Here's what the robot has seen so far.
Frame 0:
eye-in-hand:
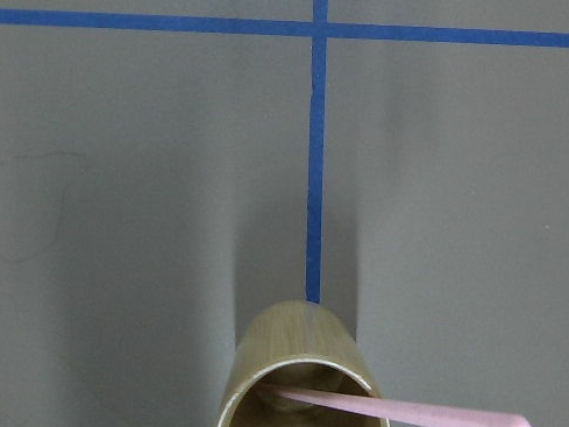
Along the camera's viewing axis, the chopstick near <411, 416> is 21.2 cm out.
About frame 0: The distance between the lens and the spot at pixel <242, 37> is 36.3 cm.
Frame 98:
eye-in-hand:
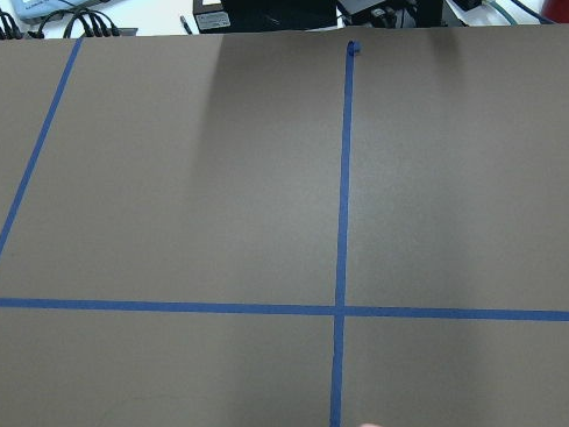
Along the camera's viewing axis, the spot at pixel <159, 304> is 58.8 cm out.
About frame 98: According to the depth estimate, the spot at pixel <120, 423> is 53.7 cm from the camera.
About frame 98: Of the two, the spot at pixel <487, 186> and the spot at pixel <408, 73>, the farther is the spot at pixel <408, 73>.
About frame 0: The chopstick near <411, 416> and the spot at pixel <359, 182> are 18.6 cm apart.
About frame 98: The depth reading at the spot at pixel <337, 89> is 68.9 cm.
